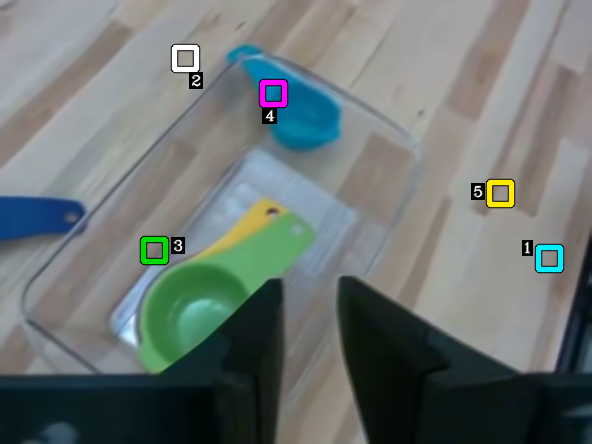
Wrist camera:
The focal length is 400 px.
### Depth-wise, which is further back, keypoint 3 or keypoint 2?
keypoint 2

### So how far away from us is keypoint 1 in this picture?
roughly 38.8 cm

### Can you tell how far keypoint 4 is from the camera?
roughly 36.7 cm

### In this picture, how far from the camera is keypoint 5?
roughly 40.6 cm

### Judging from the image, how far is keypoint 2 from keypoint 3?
roughly 21.0 cm

